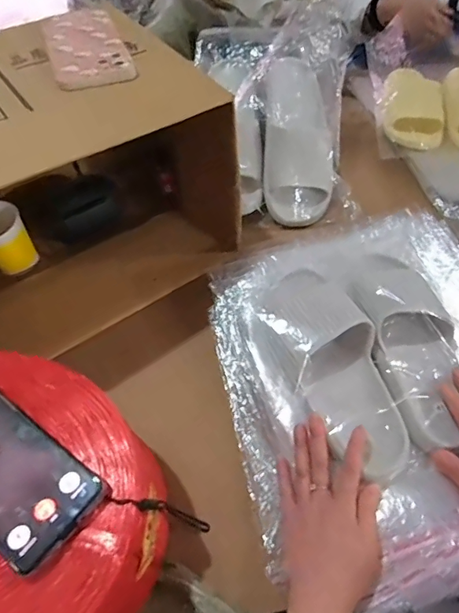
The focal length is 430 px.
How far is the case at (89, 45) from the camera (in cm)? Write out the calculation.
Opposite edges: (74, 10), (99, 87)
Actual size ≈ 9.2 cm
Size in pixels = √((99 − 74)² + (87 − 10)²) = 81 px
Depth = focal length × actual size ÷ size in pixels = 430 × 9.2 ÷ 81 = 48.8 cm
